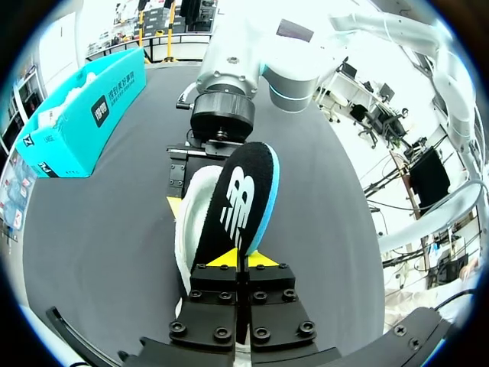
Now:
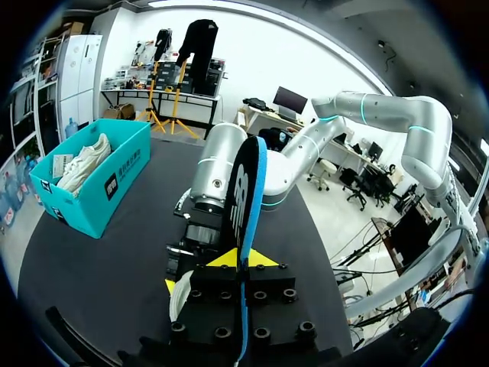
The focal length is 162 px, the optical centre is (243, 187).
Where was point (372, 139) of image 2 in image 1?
[383, 80]
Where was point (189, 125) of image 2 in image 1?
[185, 60]
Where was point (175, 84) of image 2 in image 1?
[165, 27]
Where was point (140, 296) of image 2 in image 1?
[138, 234]
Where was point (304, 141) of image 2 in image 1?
[326, 44]
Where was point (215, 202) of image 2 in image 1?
[232, 82]
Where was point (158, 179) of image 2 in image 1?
[157, 98]
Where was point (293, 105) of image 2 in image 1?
[299, 36]
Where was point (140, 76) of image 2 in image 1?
[125, 31]
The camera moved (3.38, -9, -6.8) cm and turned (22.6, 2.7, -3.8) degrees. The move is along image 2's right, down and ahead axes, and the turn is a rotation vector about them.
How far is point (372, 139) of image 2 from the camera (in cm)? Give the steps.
Match in image 1: (383, 80)
Lens distortion: too large to triangulate
Depth ~ 309.7 cm
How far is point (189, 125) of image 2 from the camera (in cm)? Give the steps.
Match in image 1: (185, 60)
Lens distortion: too large to triangulate
Depth ~ 286.4 cm
